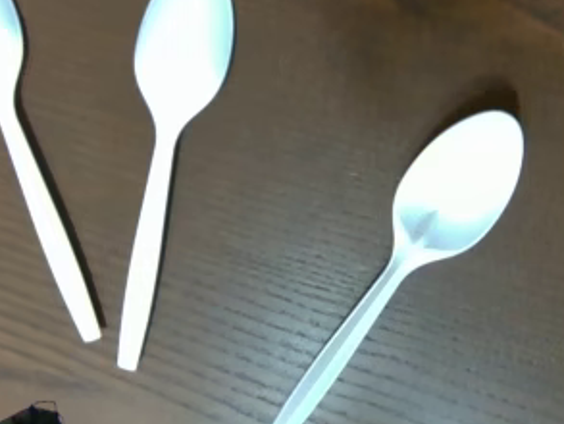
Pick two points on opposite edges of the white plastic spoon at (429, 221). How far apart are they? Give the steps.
Real span ≈ 15.0 cm
Opposite edges: (279, 411), (512, 119)
Apparent span = √((512 - 279)² + (411 - 119)²) = 374 px
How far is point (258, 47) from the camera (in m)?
0.240
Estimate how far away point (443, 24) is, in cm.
23.1
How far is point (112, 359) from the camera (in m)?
0.267
